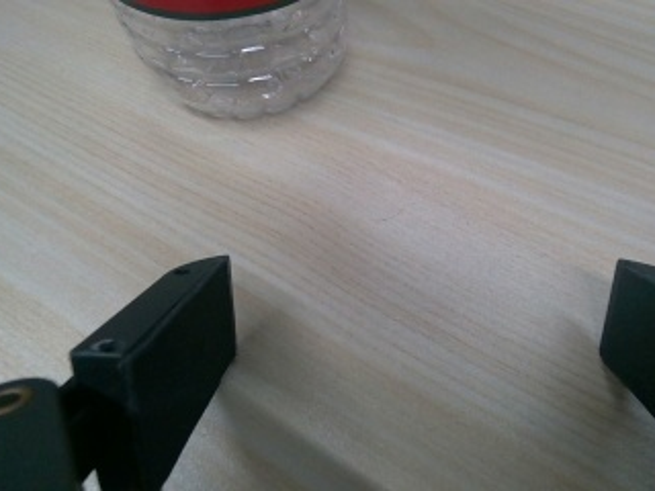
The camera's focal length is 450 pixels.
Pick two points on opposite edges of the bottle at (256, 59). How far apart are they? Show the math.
True span ~ 5.6 cm
Edge pixels: (142, 59), (342, 59)
Span in the image = 342 - 142 = 200 px
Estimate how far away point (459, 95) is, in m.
0.140
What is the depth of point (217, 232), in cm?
11.6
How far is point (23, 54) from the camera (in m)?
0.149
